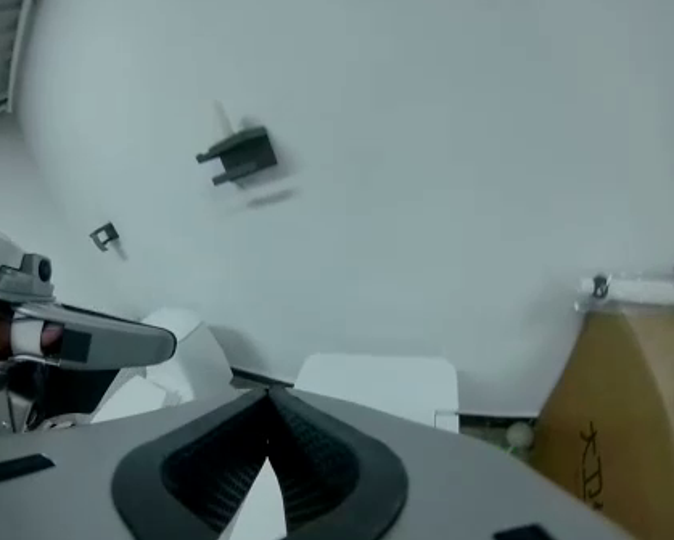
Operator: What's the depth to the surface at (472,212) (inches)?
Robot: About 19.6 in
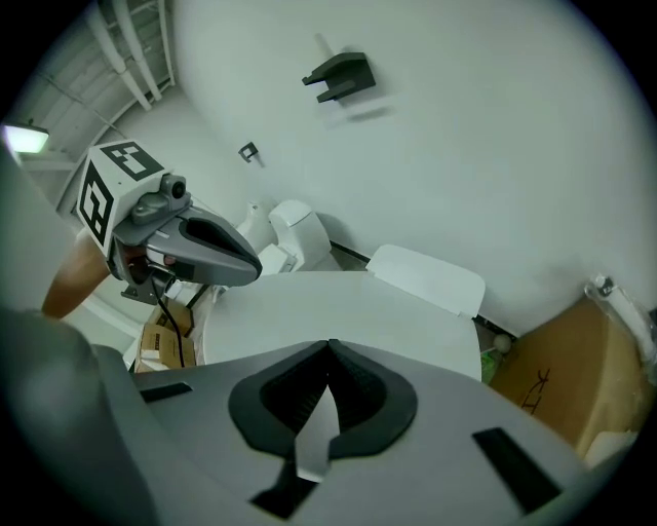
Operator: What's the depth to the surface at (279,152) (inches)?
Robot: About 32.5 in
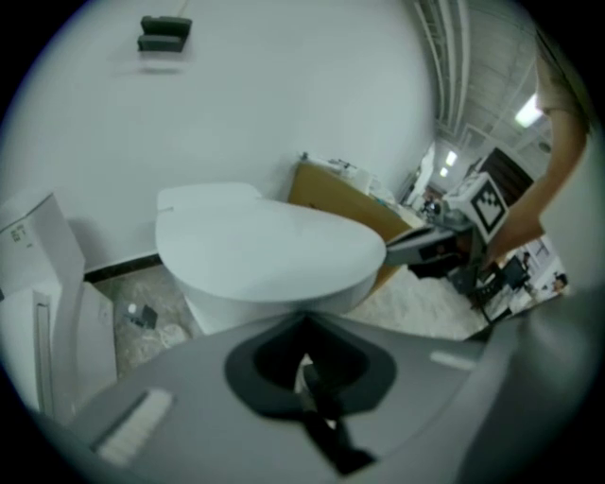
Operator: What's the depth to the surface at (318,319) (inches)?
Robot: About 3.7 in
